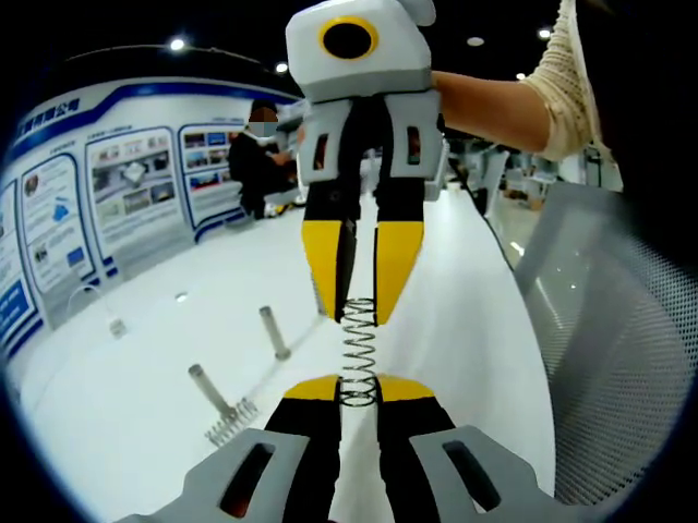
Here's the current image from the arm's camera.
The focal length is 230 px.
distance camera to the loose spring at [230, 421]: 5.5 inches
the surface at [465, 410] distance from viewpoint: 5.2 inches
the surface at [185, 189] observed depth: 68.4 inches
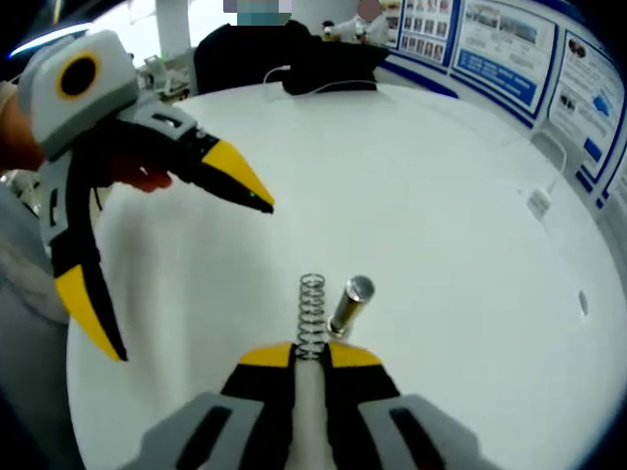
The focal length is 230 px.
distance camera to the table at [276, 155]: 9.5 inches
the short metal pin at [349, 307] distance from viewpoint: 3.5 inches
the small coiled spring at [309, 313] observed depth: 5.1 inches
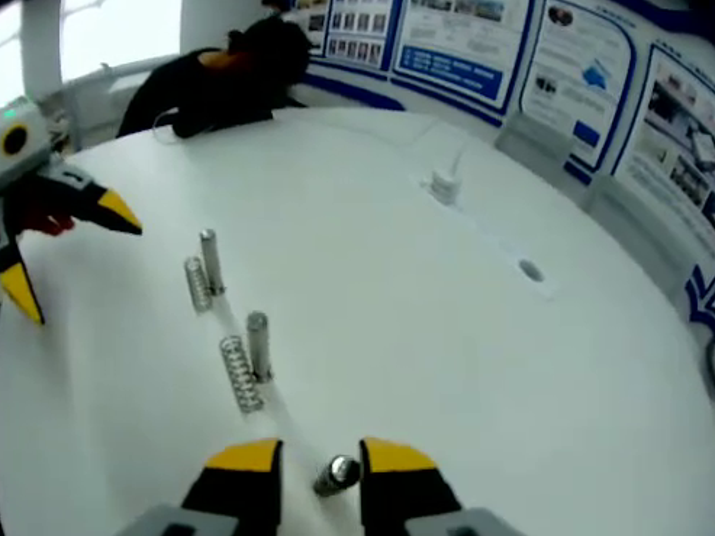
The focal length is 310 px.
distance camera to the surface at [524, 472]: 6.4 inches
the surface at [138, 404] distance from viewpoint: 5.6 inches
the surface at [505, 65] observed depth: 63.9 inches
